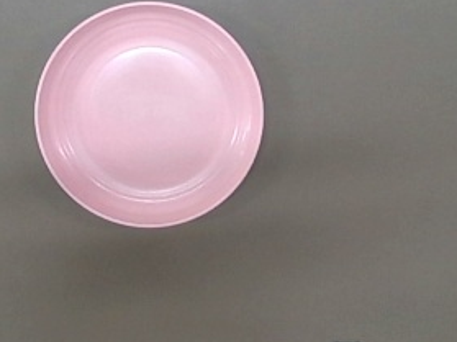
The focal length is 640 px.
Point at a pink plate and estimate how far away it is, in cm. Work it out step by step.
Position in the image: (149, 115)
Opposite edges: (35, 115), (262, 115)
Size in pixels = 262 - 35 = 227 px
Physical size ≈ 19.9 cm
Depth = focal length × physical size / size in pixels = 640 × 19.9 / 227 = 56.1 cm
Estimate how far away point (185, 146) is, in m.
0.57
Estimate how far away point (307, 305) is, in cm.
60.1
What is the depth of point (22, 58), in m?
0.57
